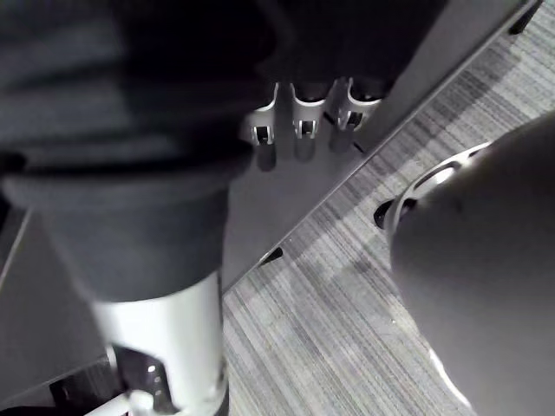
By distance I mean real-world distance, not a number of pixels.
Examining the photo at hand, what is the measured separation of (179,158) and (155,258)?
2.8cm

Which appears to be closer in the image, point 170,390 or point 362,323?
point 170,390

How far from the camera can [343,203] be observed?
0.642 metres

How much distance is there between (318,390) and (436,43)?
2.423 ft

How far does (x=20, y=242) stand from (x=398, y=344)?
66.4cm

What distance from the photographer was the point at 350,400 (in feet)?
2.060

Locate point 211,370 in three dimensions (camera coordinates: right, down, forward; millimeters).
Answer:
(-22, 56, 96)

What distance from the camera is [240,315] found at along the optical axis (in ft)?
2.585

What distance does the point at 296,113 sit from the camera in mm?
124

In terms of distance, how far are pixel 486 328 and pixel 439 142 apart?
53.5 centimetres

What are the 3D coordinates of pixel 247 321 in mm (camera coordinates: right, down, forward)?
(-67, 311, 775)

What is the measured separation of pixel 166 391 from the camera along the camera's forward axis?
8.5 cm

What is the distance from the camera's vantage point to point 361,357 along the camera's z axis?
24.31 inches

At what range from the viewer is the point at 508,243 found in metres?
0.117

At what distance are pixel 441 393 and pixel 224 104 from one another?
723mm

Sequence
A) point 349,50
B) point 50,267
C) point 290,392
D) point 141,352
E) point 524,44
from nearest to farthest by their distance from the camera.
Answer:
point 349,50, point 141,352, point 50,267, point 524,44, point 290,392

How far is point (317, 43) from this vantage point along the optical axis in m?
0.049

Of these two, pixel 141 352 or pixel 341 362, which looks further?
pixel 341 362

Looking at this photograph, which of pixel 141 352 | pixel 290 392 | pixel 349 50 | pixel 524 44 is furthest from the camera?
pixel 290 392

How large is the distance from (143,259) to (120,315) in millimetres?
20

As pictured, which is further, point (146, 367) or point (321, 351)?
point (321, 351)

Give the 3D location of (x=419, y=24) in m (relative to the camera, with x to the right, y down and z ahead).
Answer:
(0.036, -0.046, 0.062)

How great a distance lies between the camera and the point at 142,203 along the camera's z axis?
0.196 ft
